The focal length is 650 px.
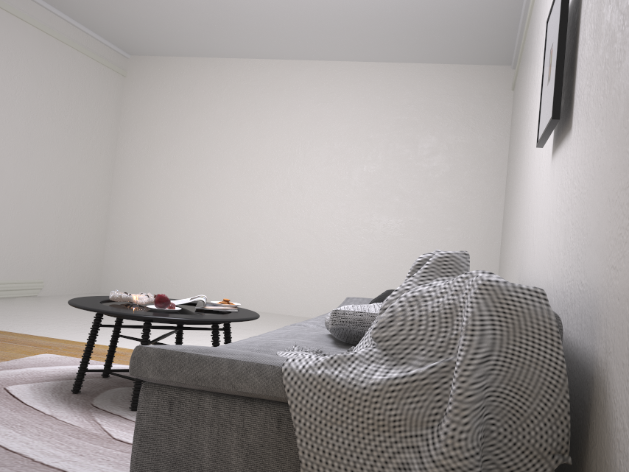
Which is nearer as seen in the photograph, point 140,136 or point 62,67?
point 62,67

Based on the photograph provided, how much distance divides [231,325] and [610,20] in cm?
530

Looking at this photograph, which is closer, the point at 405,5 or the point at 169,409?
the point at 169,409

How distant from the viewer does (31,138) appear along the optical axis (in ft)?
23.3

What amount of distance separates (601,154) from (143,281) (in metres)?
7.57

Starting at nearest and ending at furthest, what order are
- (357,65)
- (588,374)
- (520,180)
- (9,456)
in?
1. (588,374)
2. (9,456)
3. (520,180)
4. (357,65)

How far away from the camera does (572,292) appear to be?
77.4 inches

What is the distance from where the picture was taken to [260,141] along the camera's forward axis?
831cm

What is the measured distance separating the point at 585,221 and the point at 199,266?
22.8ft

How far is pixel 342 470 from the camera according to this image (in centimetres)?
156

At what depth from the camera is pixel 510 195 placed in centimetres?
634

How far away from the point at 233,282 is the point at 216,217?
2.84 ft

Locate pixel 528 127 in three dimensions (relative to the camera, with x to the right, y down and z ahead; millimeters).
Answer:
(1496, -757, 4532)

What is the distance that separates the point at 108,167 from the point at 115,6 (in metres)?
2.35

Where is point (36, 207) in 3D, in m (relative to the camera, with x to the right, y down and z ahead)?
(-3.10, -0.32, 7.31)

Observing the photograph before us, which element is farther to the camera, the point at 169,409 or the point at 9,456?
the point at 9,456

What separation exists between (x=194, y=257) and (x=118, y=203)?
4.34 ft

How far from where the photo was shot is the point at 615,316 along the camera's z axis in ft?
4.50

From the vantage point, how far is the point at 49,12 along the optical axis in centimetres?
720

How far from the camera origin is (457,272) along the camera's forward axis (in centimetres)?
181

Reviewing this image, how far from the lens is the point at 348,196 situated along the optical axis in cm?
801

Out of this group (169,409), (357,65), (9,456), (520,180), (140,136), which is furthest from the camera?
(140,136)

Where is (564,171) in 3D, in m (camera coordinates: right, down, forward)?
(0.92, -0.24, 2.39)
